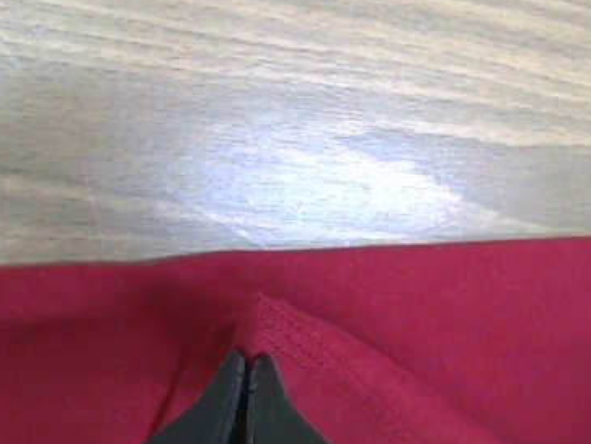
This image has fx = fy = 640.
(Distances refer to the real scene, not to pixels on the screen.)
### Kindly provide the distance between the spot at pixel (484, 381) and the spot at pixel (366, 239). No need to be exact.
0.07m

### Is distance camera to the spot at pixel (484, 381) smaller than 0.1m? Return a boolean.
false

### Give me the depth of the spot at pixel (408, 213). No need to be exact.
0.22m

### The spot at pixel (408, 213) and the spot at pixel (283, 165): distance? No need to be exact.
0.05m

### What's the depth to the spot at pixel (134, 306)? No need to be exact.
0.18m

